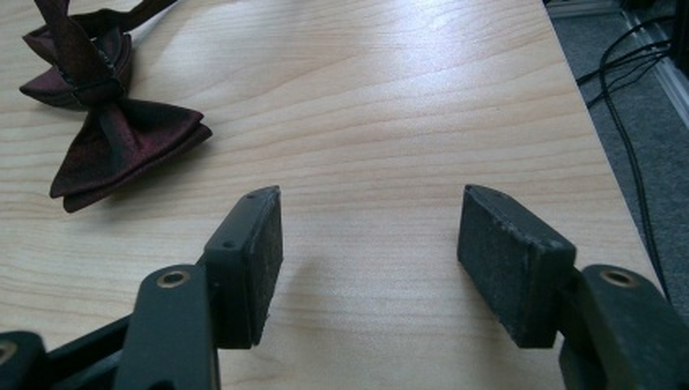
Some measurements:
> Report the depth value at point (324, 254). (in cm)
11.6 cm
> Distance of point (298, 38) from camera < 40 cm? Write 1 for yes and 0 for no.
1
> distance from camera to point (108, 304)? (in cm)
11.9 cm
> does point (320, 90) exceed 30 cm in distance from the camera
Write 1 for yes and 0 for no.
0
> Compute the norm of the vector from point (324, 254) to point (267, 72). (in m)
0.101 m
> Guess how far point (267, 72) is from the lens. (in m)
0.171 m
